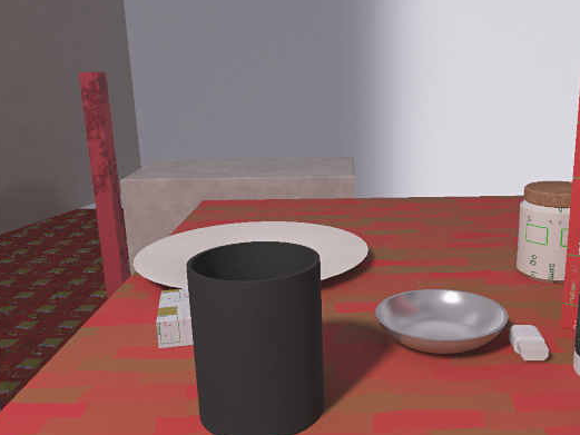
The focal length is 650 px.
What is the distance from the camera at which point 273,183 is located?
6.135 feet

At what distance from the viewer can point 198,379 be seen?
1.405 ft

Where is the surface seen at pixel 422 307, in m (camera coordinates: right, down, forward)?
(0.120, 0.082, 0.580)

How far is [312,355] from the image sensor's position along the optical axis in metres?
0.417

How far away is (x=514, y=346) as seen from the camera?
1.658ft

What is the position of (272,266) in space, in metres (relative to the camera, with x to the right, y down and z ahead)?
(-0.012, 0.035, 0.469)

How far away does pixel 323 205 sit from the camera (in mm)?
1041

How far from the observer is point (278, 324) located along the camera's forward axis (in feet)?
1.297

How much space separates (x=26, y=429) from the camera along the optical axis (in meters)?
0.446

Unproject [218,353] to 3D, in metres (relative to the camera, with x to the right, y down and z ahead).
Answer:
(-0.043, 0.084, 0.404)

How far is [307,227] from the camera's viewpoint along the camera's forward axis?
2.816 feet

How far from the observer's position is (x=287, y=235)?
84.5 centimetres

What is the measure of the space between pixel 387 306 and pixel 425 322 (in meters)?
0.038
